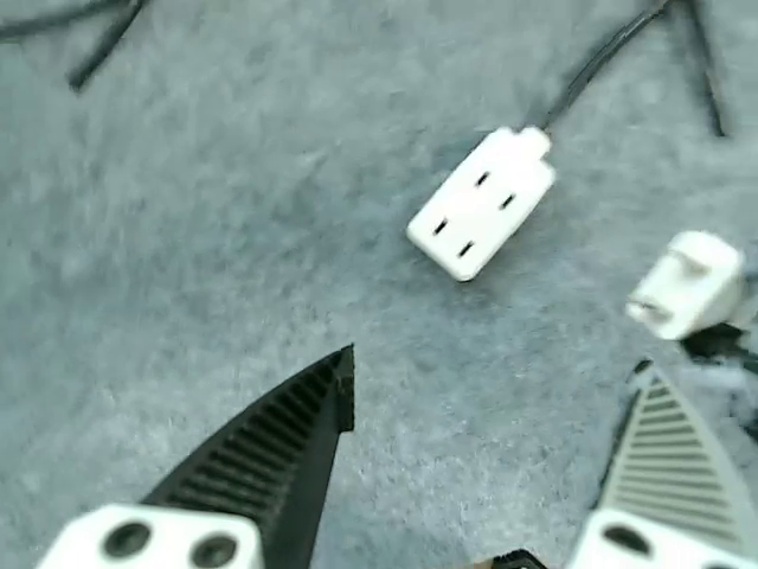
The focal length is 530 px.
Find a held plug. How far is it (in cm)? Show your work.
Position in the image: (689, 286)
Edge pixels: (658, 337), (729, 245)
Apparent span = sqrt((729 - 658)**2 + (337 - 245)**2) = 116 px
Real span ~ 2.5 cm
Distance = focal length * real span / apparent span = 530 * 2.5 / 116 = 11.4 cm
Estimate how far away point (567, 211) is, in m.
0.200
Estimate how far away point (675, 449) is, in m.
0.088
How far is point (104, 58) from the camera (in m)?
0.203
